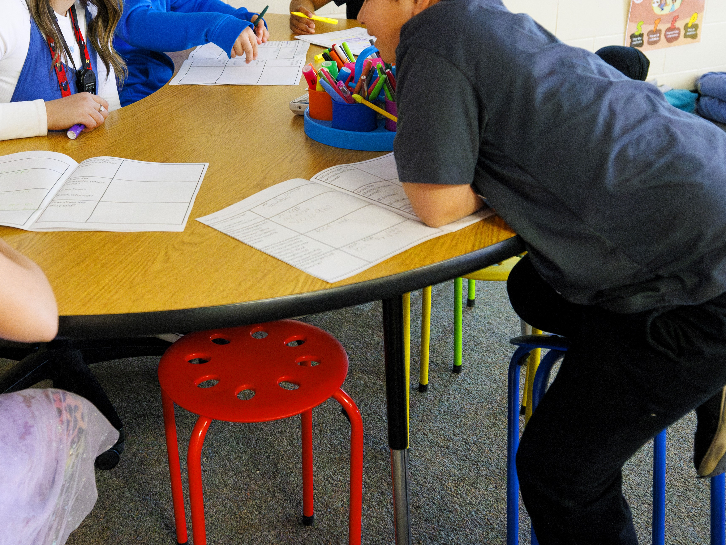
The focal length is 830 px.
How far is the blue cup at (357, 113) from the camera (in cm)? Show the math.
Edges: (332, 113), (377, 120)
Physical size ≈ 7.7 cm
Apparent size = √((377 − 332)² + (120 − 113)²) = 46 px
Depth = focal length × physical size / apparent size = 830 × 7.7 / 46 = 138.9 cm
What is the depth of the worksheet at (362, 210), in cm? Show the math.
Edges: (199, 221), (490, 212)
Physical size ≈ 38.1 cm
Apparent size = √((490 − 199)² + (221 − 212)²) = 291 px
Depth = focal length × physical size / apparent size = 830 × 38.1 / 291 = 108.7 cm
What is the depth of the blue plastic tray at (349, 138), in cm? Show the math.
Edges: (303, 129), (395, 137)
Physical size ≈ 15.1 cm
Apparent size = √((395 − 303)² + (137 − 129)²) = 92 px
Depth = focal length × physical size / apparent size = 830 × 15.1 / 92 = 136.2 cm
